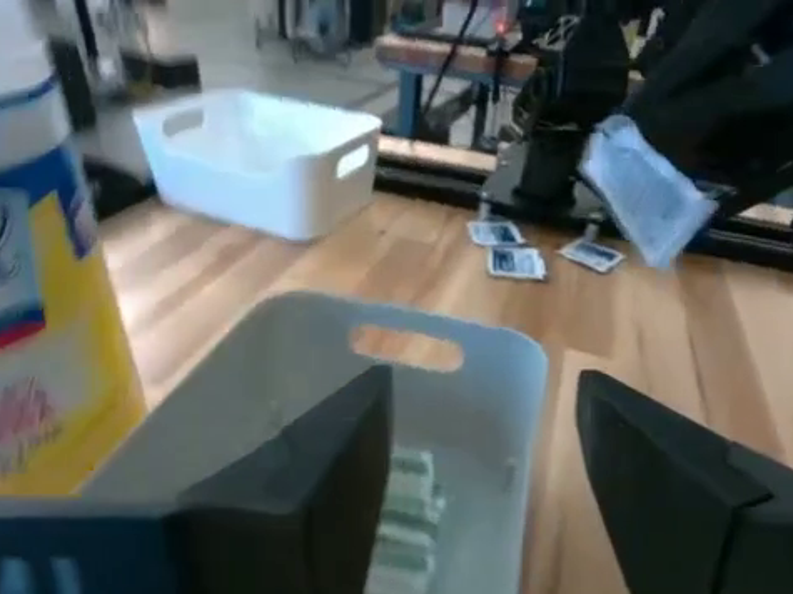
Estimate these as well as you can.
Want the small white packet at pixel (581, 251) farther from the image centre? Push it from which side, left or right?
1. left 2. right
1
Suppose the planner mirrors the frame horizontally. Which side, right or left, holds the crinkled pale packet at pixel (655, 201)?
1. right 2. left
2
